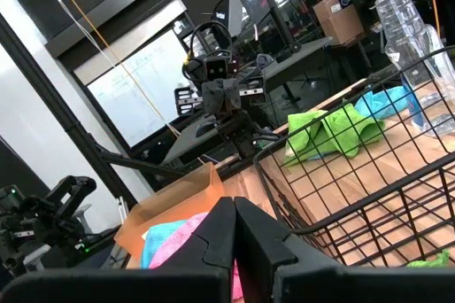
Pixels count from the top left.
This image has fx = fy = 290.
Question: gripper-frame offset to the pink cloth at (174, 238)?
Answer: Left by 6.6cm, down by 22.0cm and forward by 28.5cm.

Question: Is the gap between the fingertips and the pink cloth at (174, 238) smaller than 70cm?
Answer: Yes.

